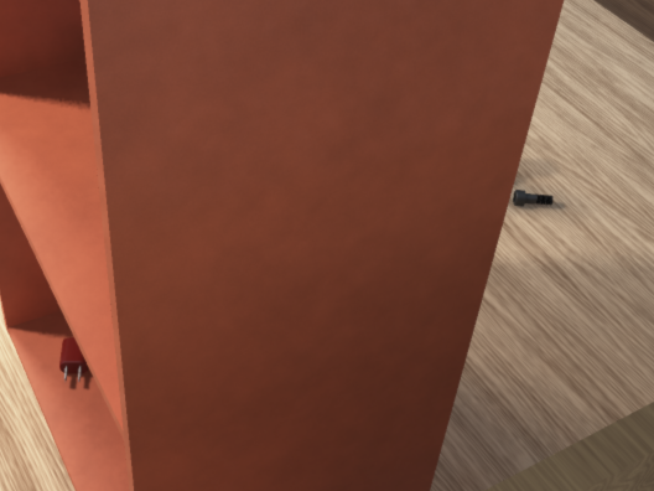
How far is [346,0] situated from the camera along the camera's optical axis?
438 mm

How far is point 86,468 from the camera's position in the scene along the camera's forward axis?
88.9 cm

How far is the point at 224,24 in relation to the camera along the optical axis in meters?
0.413

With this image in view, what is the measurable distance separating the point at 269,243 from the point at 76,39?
0.390 m

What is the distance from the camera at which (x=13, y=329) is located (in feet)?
3.263

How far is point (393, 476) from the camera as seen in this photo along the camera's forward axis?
0.761 metres

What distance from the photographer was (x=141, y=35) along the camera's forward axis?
0.397 meters

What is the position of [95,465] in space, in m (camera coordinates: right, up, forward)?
(-0.203, -0.194, 0.892)

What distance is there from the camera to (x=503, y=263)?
1.131 m

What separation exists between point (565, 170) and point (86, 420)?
656mm

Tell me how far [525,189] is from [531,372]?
0.921 ft

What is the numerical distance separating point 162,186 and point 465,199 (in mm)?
193

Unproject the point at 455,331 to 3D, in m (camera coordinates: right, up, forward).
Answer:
(0.083, -0.056, 0.666)

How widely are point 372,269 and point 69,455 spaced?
0.444 metres

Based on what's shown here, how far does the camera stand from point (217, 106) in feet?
1.442

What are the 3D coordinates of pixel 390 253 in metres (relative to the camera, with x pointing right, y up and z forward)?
(0.036, -0.005, 0.574)

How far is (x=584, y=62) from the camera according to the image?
1430mm
